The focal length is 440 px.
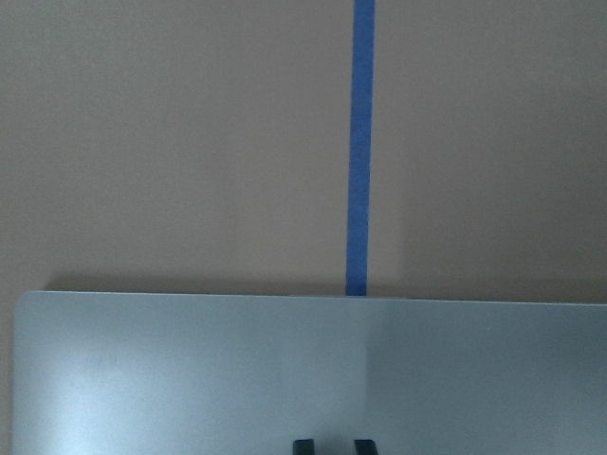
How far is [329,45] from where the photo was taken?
0.689ft

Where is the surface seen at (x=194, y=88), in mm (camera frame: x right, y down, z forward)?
(-52, -68, 213)

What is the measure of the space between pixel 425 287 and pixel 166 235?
0.414 feet

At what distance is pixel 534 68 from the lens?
0.677 feet

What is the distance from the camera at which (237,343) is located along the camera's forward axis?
20.0 centimetres

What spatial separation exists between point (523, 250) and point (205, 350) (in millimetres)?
155

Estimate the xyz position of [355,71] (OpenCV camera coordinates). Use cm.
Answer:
(2.5, -7.5, 21.0)

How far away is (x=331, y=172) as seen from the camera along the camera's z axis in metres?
0.21

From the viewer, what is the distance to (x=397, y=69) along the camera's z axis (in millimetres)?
209

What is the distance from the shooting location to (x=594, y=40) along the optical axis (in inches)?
8.09

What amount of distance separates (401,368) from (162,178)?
5.62 inches

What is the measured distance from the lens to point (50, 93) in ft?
0.71

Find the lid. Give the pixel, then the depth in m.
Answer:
[191,380], 0.200 m

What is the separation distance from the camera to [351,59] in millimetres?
210

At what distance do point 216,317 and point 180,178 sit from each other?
69 millimetres
